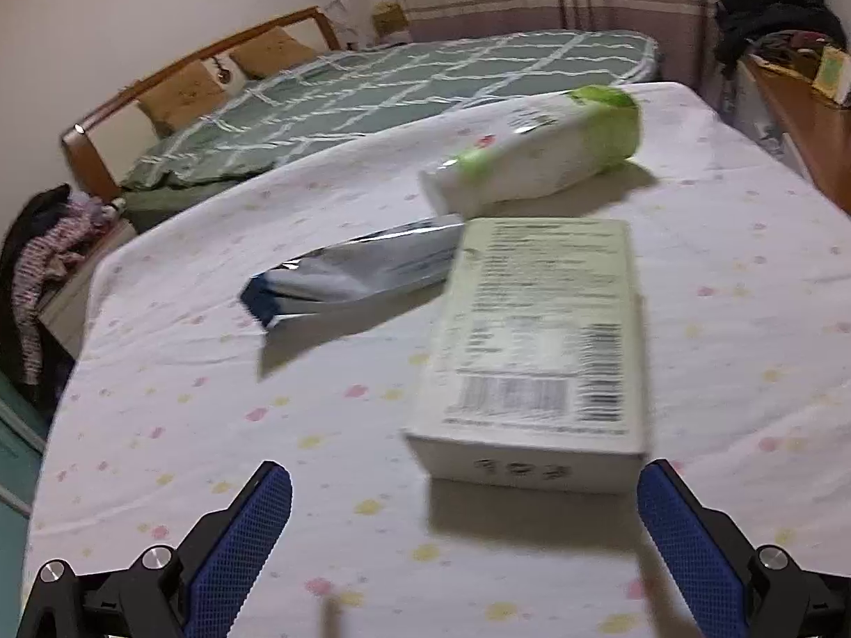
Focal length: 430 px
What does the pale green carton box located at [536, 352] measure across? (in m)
0.071 m.
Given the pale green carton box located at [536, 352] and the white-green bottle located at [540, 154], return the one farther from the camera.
The white-green bottle.
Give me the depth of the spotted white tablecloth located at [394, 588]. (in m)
0.123 m.
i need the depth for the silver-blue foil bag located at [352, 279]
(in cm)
20.7 cm.
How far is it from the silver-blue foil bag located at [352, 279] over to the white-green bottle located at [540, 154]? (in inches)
5.0 in.
